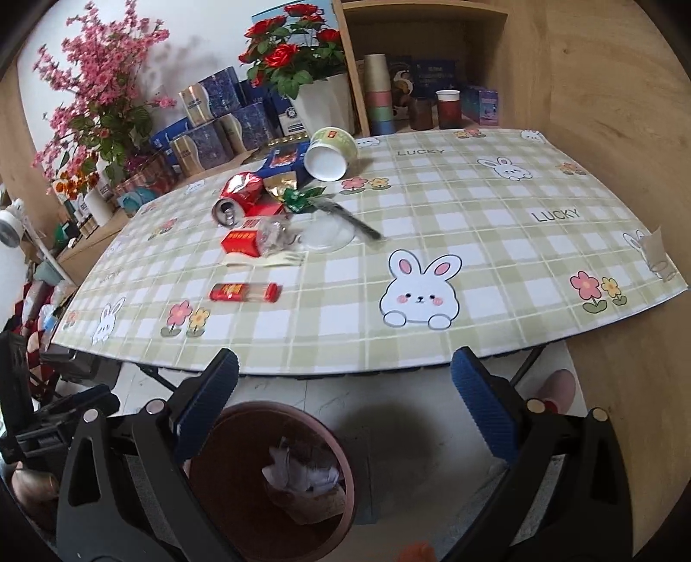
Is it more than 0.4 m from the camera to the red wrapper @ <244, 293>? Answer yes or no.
No
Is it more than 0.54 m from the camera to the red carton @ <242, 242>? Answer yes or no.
No
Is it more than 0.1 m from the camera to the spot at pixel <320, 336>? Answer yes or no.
Yes
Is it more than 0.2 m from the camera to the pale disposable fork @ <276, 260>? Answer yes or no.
Yes
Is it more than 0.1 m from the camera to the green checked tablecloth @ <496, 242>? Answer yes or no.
Yes
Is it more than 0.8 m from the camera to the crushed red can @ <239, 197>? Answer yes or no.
No
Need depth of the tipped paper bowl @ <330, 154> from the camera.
The tipped paper bowl @ <330, 154> sits about 0.389 m away.
